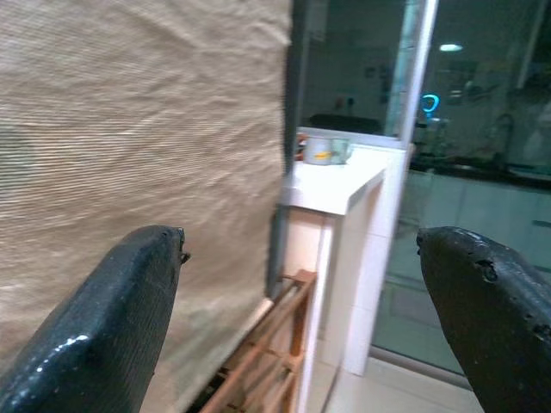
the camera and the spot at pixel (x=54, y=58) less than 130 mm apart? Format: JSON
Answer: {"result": false}
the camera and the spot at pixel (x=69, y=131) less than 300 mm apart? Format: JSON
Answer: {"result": true}
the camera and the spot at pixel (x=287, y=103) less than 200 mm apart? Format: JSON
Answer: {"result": false}
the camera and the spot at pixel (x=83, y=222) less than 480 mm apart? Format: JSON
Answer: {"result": true}
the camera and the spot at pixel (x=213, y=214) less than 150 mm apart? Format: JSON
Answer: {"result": false}
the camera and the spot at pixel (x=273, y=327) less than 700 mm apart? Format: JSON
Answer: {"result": true}
